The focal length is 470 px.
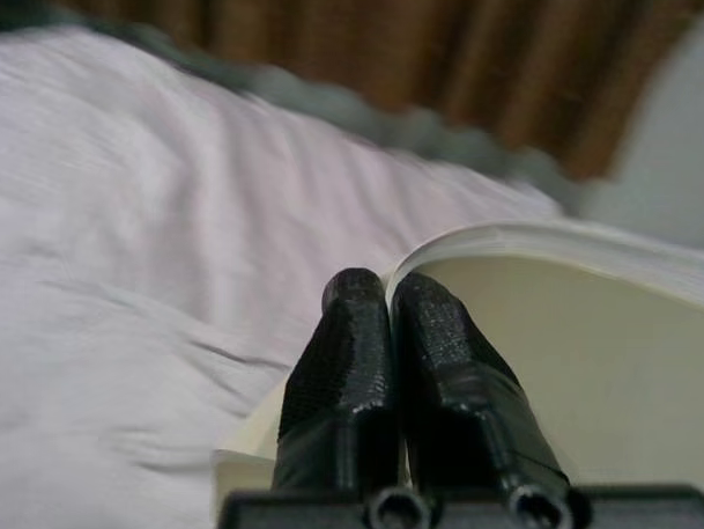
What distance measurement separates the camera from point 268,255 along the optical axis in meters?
0.598

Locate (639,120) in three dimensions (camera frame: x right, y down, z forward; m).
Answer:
(0.580, -0.289, 0.924)

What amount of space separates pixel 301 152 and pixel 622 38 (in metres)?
0.614

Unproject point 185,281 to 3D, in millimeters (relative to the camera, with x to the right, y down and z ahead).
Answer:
(-181, 19, 511)

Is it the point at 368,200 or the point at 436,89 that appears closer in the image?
the point at 368,200

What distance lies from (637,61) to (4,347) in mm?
993

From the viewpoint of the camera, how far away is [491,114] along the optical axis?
934 mm

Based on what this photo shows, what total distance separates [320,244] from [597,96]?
611mm

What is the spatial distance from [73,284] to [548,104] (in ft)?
2.752

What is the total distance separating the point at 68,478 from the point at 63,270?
0.263 meters

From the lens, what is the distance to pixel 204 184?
2.271 feet

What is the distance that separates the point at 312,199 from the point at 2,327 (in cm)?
45.2

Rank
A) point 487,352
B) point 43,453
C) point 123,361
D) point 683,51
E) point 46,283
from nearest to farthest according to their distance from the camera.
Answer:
1. point 487,352
2. point 43,453
3. point 123,361
4. point 46,283
5. point 683,51

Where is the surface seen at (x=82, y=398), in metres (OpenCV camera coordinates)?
(-0.190, 0.094, 0.331)

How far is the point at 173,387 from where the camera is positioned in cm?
36.8

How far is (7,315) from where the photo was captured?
403mm

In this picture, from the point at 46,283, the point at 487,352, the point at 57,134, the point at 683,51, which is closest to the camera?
the point at 487,352

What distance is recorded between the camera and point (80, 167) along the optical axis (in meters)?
0.658

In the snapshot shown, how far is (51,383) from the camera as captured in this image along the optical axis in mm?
332

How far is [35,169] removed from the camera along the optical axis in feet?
2.057

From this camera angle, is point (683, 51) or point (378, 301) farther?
point (683, 51)

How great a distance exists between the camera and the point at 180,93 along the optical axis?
0.953 metres

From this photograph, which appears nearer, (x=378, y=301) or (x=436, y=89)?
(x=378, y=301)
